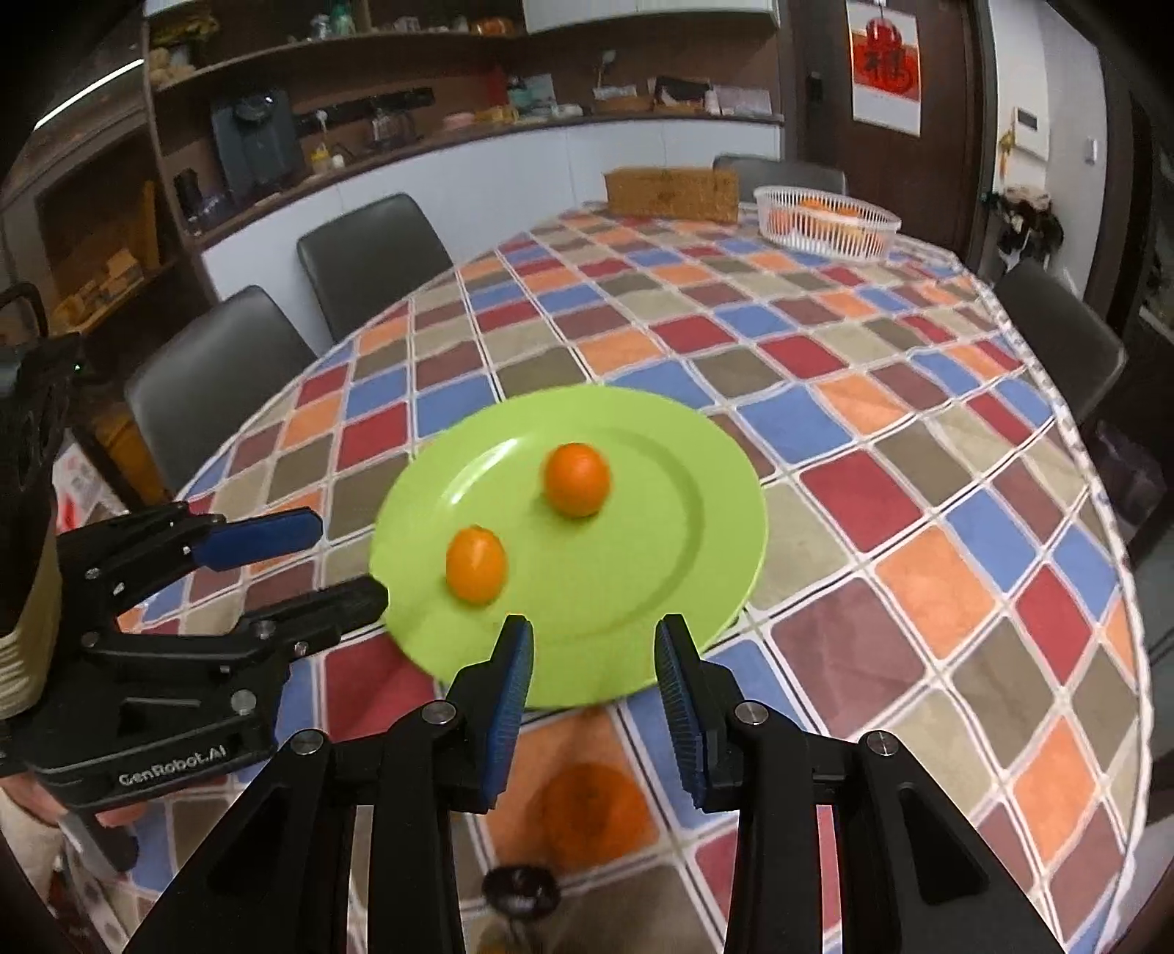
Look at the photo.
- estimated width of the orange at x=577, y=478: 1.4 in
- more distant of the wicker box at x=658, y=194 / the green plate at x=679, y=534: the wicker box
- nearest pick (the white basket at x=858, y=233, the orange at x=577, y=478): the orange
